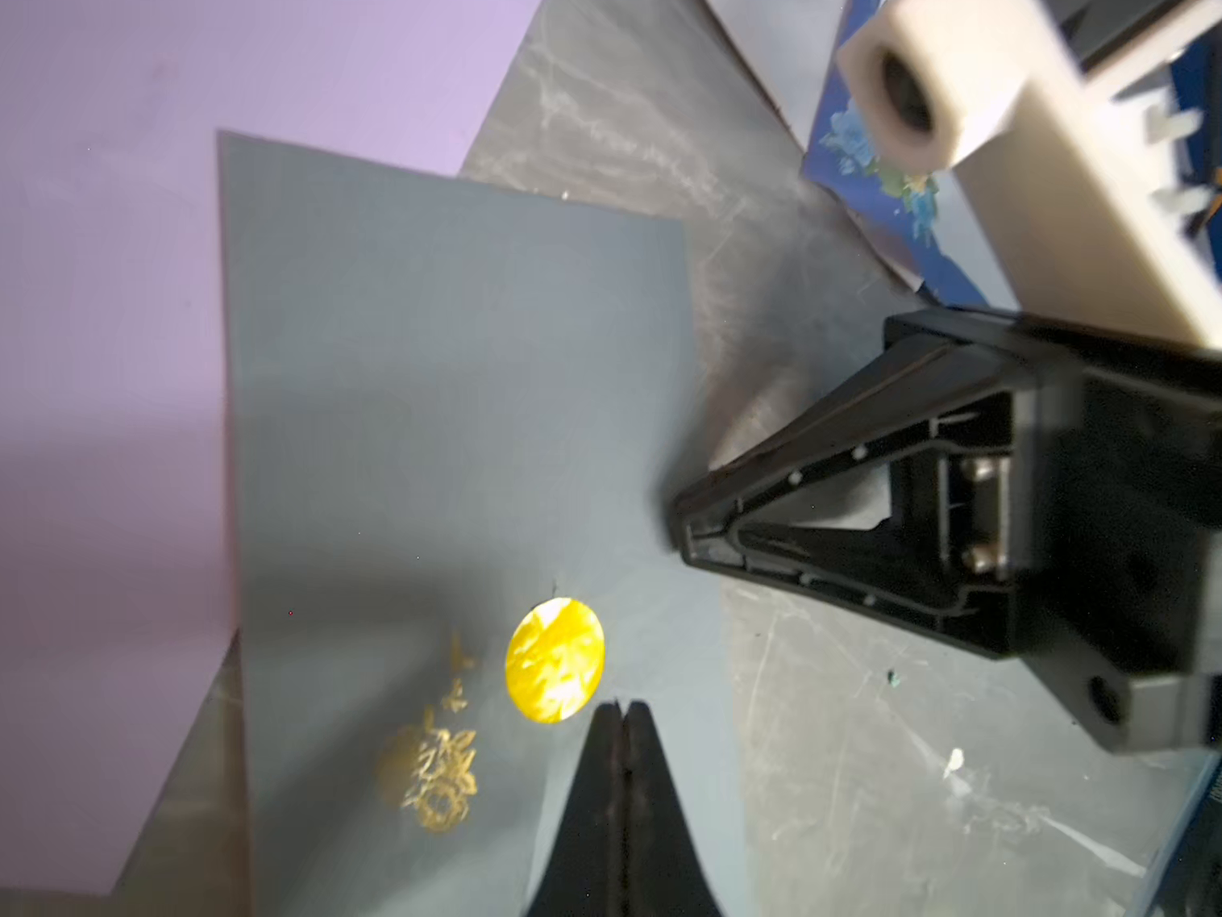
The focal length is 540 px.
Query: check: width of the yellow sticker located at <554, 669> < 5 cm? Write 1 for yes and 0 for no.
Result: 1
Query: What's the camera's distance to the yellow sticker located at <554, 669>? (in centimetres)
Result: 12
